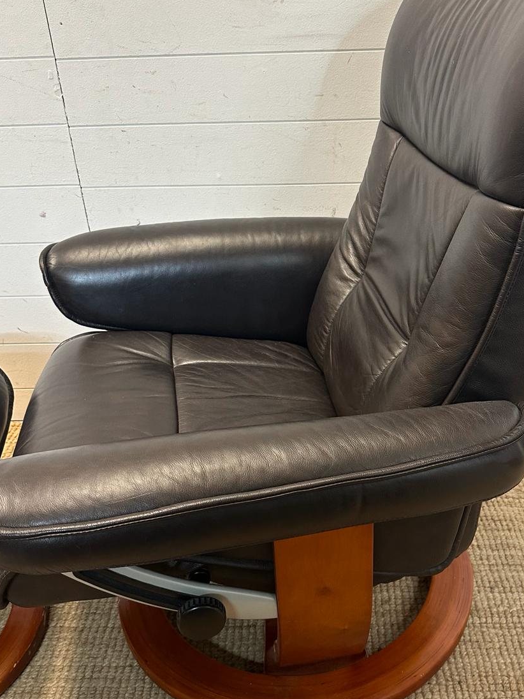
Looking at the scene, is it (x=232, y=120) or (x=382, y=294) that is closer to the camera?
(x=382, y=294)

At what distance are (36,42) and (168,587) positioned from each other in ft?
3.69

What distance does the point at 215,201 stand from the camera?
161 centimetres

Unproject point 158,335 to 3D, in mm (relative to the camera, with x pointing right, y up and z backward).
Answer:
(-192, 25, -1351)

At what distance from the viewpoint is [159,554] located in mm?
741

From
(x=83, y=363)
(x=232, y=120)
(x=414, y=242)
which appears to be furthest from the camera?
(x=232, y=120)

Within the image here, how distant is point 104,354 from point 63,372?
0.08m

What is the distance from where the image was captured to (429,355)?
86 centimetres

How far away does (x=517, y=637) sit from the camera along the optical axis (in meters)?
1.19

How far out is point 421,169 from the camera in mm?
1040

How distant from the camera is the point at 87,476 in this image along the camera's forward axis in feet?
2.41

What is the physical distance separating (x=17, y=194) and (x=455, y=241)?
1113mm

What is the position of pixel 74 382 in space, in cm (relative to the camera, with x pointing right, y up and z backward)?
(-30, -5, -118)

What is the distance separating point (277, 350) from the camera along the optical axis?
1.35 metres

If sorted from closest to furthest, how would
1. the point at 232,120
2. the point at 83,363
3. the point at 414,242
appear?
the point at 414,242, the point at 83,363, the point at 232,120

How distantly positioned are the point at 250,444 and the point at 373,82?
39.1 inches

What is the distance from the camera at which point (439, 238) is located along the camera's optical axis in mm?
926

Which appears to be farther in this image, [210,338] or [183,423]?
[210,338]

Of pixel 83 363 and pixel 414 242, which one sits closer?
pixel 414 242

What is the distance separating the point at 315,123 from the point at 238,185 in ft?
0.70

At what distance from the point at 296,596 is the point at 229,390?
1.30 ft

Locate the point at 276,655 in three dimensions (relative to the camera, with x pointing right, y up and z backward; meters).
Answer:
(0.02, -0.47, -1.09)

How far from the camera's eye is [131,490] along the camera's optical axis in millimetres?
722
